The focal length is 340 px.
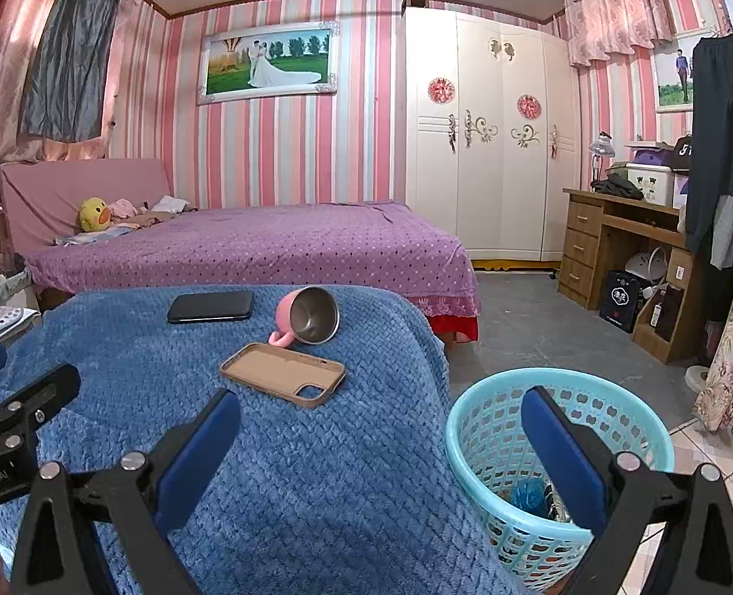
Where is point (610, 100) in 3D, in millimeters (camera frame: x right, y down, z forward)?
(1932, -1563, 1886)

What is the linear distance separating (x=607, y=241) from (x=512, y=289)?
2.495ft

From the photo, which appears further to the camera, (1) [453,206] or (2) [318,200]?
(2) [318,200]

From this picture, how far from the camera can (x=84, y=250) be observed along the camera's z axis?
3.968 ft

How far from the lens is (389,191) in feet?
9.93

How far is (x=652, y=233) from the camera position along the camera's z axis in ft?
4.08

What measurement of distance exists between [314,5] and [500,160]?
2.28 metres

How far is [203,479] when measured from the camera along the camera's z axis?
0.263 ft

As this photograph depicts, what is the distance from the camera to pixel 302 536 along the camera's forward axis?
0.647 feet

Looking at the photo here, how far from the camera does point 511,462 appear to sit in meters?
0.41

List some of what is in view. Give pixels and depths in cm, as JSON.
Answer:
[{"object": "wooden desk", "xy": [623, 246], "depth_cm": 167.7}, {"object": "blue-blanketed table", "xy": [277, 480], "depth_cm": 24.7}, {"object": "light blue plastic basket", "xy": [487, 449], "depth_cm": 39.7}, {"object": "white wardrobe", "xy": [489, 145], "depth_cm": 235.0}]

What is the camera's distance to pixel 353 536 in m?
0.20

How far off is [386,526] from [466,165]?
8.483 feet

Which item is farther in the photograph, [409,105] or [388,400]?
[409,105]

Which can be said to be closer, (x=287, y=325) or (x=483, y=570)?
(x=483, y=570)

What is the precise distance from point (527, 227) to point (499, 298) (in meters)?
0.91

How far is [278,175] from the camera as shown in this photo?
2918 mm

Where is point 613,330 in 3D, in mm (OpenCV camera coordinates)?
(1382, 195, 1570)
